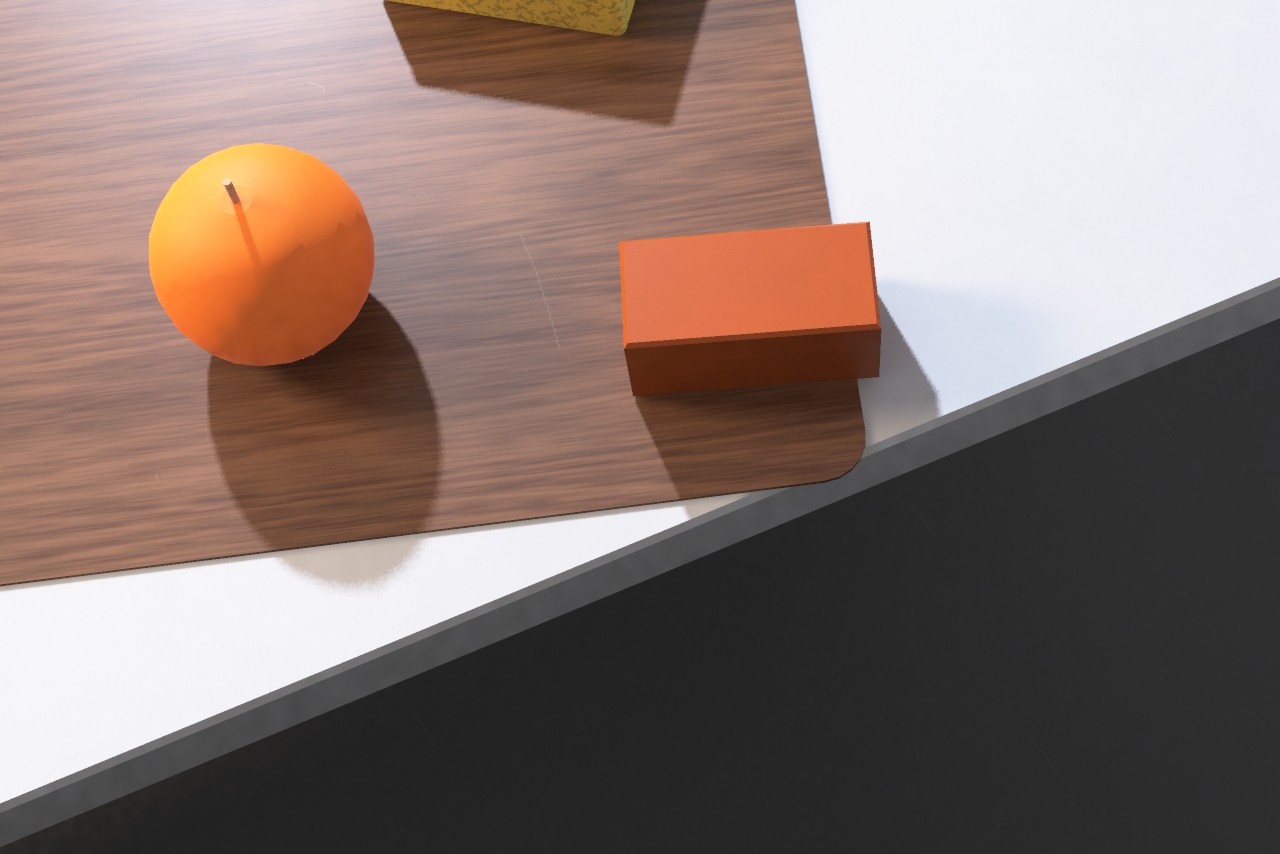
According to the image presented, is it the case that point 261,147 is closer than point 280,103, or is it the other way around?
point 261,147

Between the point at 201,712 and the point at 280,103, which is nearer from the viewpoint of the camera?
the point at 201,712

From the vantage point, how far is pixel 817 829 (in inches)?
54.02

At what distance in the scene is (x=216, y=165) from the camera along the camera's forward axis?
2.007 ft

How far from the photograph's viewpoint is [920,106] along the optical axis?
0.67 metres

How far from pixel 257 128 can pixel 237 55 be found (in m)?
0.03

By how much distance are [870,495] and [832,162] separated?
0.83 m

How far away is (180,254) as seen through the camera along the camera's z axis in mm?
602

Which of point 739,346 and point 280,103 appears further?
point 280,103

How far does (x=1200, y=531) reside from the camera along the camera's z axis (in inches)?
56.79

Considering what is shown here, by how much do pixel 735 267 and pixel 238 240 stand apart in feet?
0.48

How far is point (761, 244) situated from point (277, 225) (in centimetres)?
14.4

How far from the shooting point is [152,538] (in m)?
0.63

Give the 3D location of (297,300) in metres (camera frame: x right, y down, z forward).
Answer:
(-0.101, -0.037, 0.604)

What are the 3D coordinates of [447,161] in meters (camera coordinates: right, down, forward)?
(-0.064, -0.088, 0.678)

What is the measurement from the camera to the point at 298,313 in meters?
0.61

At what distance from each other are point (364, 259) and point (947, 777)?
0.86 m

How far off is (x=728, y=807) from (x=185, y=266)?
2.828 feet

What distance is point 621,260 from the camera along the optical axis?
2.025 feet

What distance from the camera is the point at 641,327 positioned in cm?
60.6

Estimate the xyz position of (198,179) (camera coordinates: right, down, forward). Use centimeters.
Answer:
(-13.2, -7.4, 61.0)
